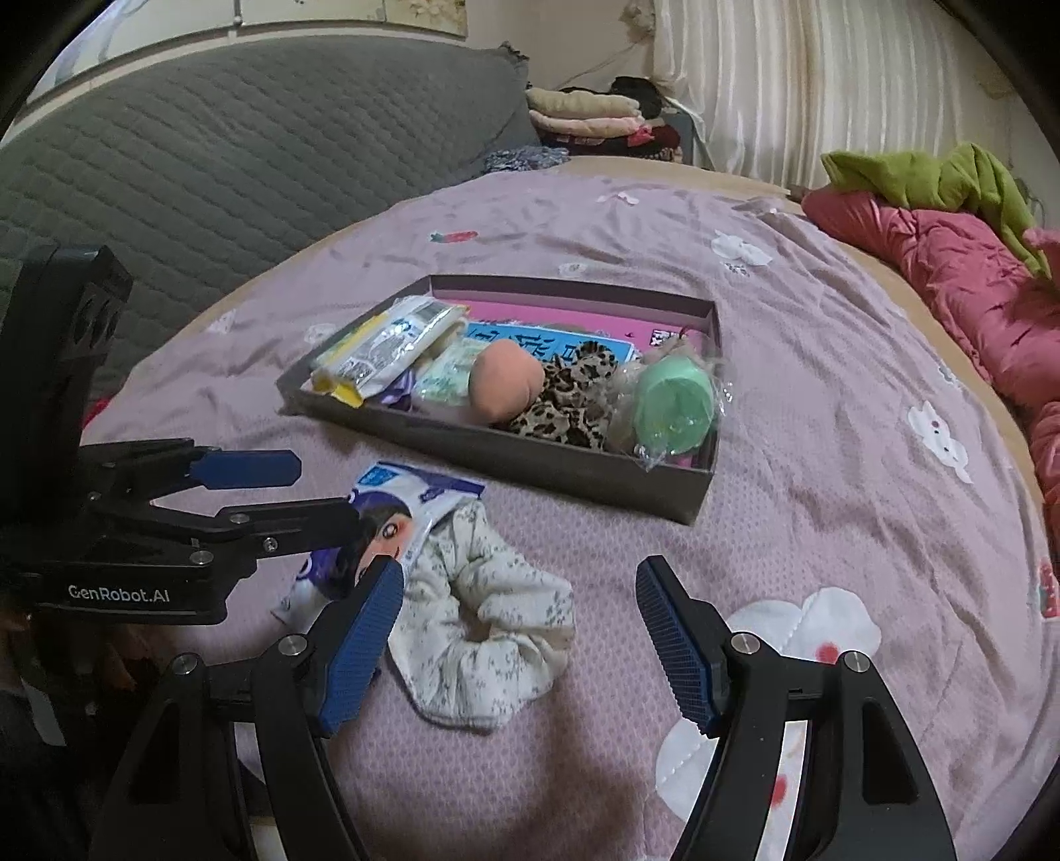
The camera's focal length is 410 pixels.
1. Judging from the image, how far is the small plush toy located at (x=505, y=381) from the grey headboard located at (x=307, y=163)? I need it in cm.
83.2 cm
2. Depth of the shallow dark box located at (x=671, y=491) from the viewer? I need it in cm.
18.5 cm
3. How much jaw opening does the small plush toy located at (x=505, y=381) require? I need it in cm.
4.2 cm
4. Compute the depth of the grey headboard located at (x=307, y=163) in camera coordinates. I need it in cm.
60.8 cm
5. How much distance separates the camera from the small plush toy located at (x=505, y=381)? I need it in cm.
20.2 cm
